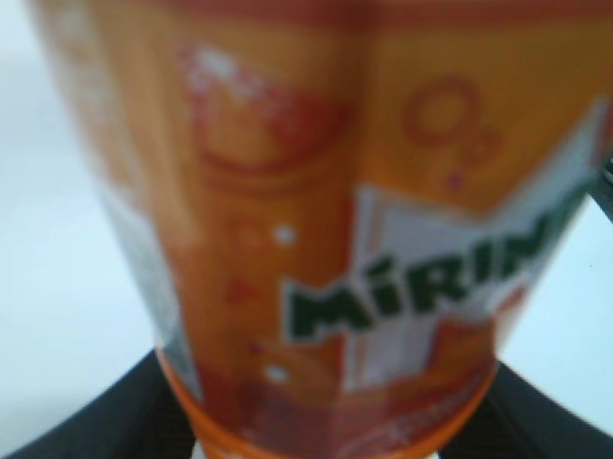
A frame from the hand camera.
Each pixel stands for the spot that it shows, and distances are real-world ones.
### Measure the spot at pixel (15, 431) to the spot at pixel (24, 174), straight line. Round it.
0.11 m.

### Now determine: the spot at pixel (595, 277) or the spot at pixel (105, 445), which is farther from the camera?
The spot at pixel (595, 277).

### Need depth of the spot at pixel (80, 312) from the camera. Round it.
0.17 m.

### Looking at this photo, what's the depth of the spot at pixel (24, 174)? Round it.
0.20 m.

